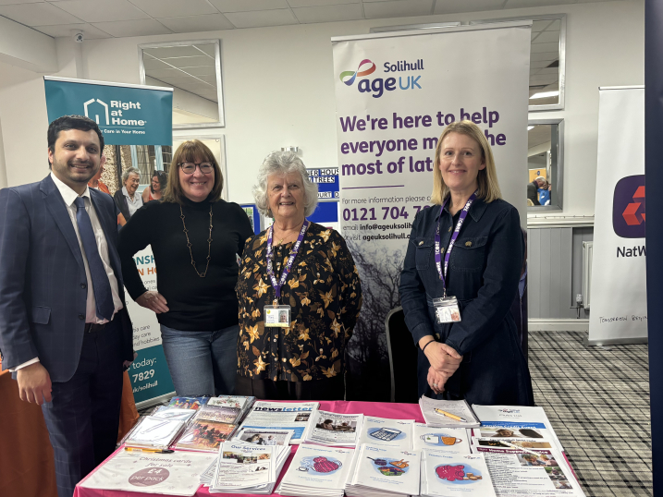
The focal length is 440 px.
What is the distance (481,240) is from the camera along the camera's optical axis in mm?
1630

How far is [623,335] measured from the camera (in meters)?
4.28

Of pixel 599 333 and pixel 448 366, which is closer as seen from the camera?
pixel 448 366

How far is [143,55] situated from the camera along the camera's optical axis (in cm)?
487

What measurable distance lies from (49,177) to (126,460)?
106cm

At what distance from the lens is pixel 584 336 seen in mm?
4669

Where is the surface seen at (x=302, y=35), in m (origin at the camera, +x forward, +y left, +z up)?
(4.72, 0.31, 2.30)

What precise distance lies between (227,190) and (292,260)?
11.8 ft

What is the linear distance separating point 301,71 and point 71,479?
169 inches

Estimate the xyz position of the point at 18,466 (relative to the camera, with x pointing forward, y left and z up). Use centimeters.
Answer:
(195, 143, -100)

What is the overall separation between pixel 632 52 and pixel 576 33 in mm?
574

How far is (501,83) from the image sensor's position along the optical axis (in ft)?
7.61

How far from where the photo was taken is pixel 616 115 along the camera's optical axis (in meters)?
3.96

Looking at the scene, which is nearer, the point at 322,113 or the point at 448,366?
the point at 448,366

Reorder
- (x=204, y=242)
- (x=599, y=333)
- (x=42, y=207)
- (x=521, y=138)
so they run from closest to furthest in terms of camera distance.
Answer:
(x=42, y=207) < (x=204, y=242) < (x=521, y=138) < (x=599, y=333)

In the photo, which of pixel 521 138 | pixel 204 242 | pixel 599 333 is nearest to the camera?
pixel 204 242

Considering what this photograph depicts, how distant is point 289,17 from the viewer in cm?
447

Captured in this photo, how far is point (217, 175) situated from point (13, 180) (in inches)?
172

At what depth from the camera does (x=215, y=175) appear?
199 centimetres

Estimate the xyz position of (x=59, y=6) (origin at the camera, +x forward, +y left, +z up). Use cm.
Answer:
(399, 253, 225)

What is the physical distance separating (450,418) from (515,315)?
1045 mm

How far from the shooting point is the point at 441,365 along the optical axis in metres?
1.61
